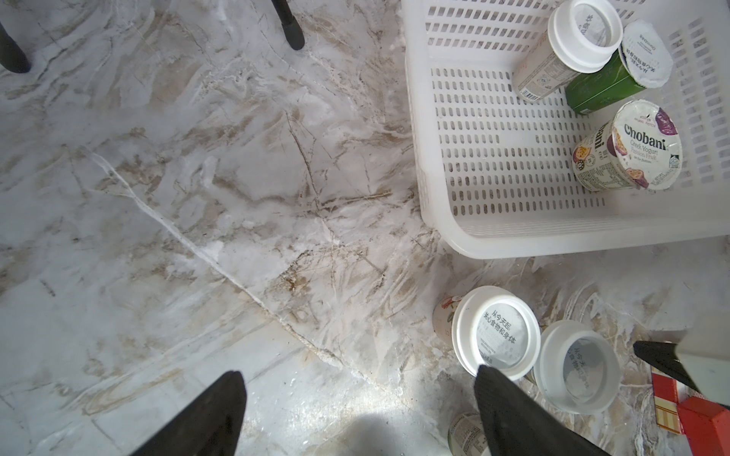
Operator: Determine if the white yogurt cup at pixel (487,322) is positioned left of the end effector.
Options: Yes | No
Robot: No
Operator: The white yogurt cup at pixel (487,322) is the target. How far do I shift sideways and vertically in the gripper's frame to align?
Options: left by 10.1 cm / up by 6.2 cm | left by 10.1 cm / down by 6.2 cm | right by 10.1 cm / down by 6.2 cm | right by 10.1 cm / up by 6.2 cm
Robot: right by 10.1 cm / down by 6.2 cm
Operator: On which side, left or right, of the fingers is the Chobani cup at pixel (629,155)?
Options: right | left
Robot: right
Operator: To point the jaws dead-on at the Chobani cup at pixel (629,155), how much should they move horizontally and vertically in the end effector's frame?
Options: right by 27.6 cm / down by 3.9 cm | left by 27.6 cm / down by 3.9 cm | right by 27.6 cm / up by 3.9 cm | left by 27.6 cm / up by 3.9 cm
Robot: right by 27.6 cm / up by 3.9 cm
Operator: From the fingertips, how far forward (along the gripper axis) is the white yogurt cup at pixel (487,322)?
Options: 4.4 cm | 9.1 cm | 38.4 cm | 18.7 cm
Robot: 9.1 cm
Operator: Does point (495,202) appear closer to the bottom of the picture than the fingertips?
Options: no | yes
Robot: no
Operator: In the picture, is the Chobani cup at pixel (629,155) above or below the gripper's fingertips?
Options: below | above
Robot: above
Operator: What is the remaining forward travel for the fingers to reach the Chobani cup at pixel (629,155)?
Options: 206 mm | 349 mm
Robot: 206 mm
